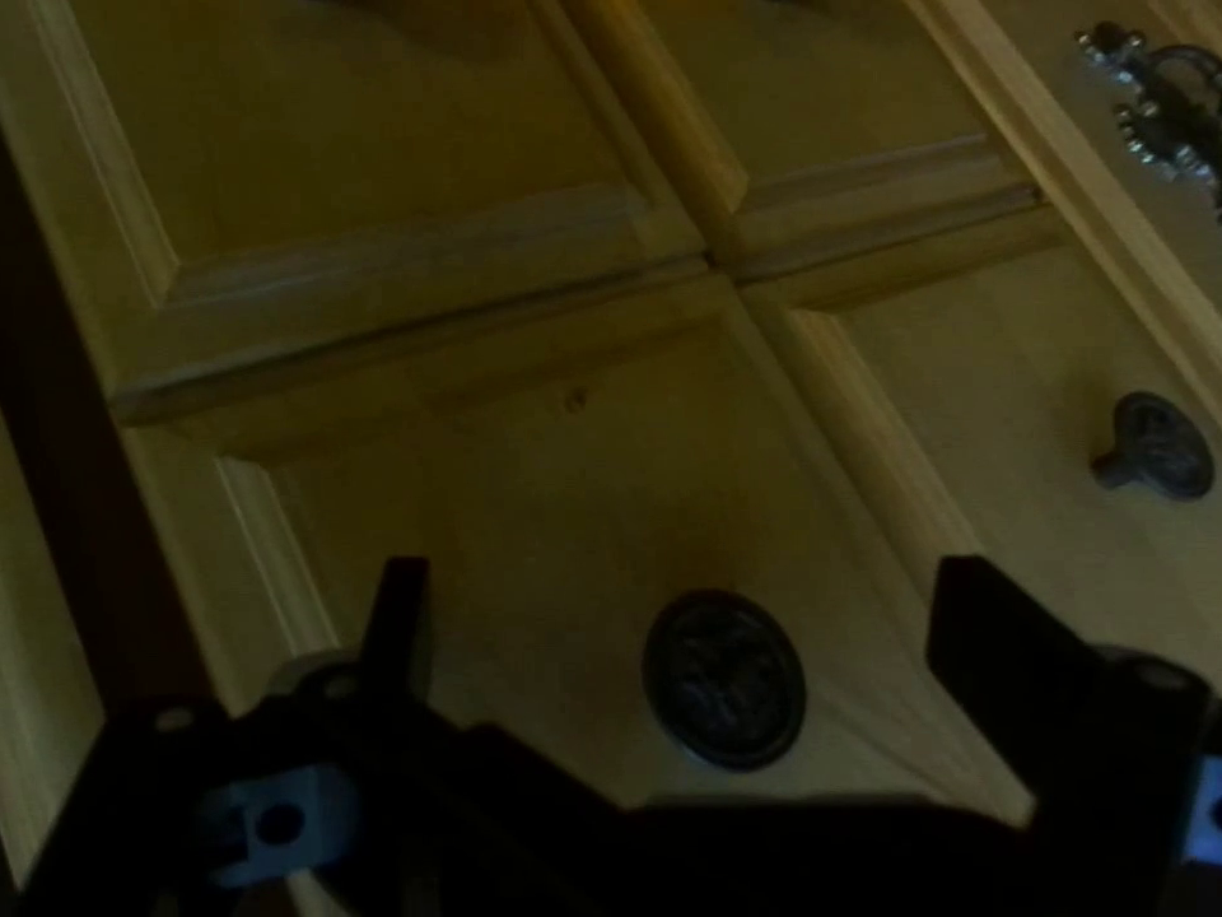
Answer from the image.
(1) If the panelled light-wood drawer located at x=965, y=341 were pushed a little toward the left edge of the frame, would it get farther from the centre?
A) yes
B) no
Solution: B) no
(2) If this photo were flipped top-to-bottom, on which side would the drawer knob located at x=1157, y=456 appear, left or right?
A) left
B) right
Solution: B) right
